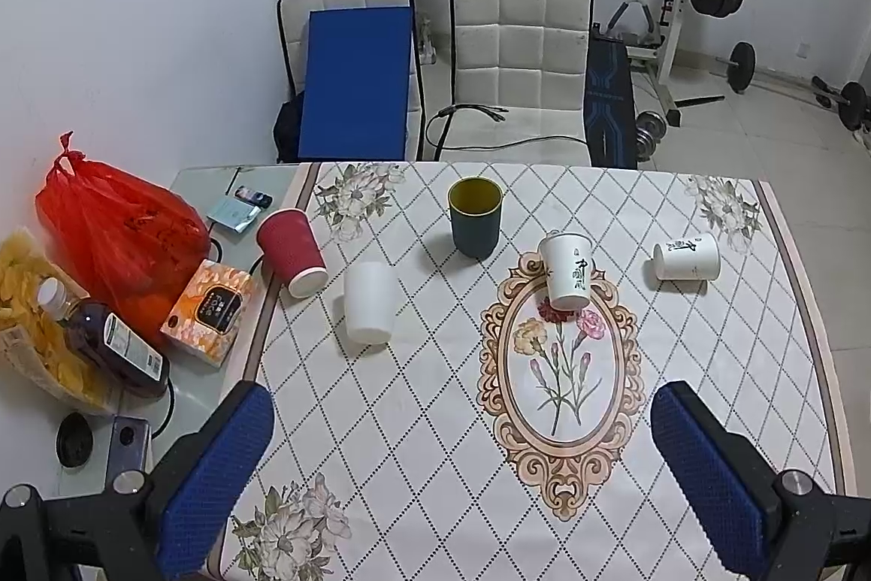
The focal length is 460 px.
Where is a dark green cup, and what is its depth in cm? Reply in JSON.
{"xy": [476, 217], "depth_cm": 58.4}
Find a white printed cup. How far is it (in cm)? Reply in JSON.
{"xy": [567, 270], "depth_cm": 57.9}
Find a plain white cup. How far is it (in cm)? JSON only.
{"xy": [368, 302], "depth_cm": 55.8}
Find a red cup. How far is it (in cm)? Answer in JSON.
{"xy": [291, 253], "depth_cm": 60.0}
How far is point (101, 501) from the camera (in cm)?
5.7
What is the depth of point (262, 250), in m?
0.627
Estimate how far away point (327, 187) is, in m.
0.761
